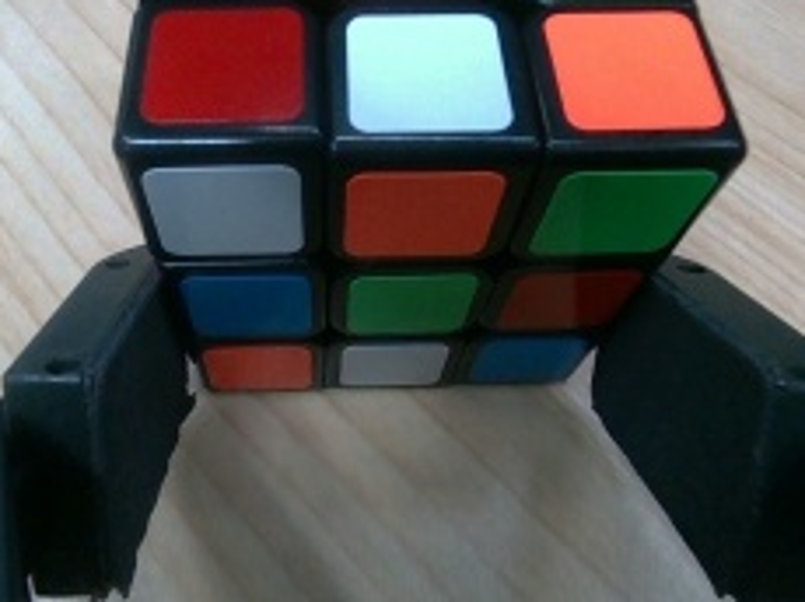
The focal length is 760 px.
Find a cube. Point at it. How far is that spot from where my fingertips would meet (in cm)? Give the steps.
Where the fingertips would meet: at (377, 310), depth ~ 11.2 cm
Cube: at (414, 75), depth ~ 6.5 cm
Ahead = object depth - fingertip depth = 6.5 - 11.2 = -4.7 cm
Right of the fingertips ~ 0.0 cm
Down from the fingertips ~ -2.3 cm
Total distance = sqrt(ahead**2 + right**2 + down**2) = sqrt((-4.7)**2 + 0.0**2 + (-2.3)**2) = 5.2 cm
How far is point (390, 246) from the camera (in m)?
0.073
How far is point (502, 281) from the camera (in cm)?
7.9
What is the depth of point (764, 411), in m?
0.065
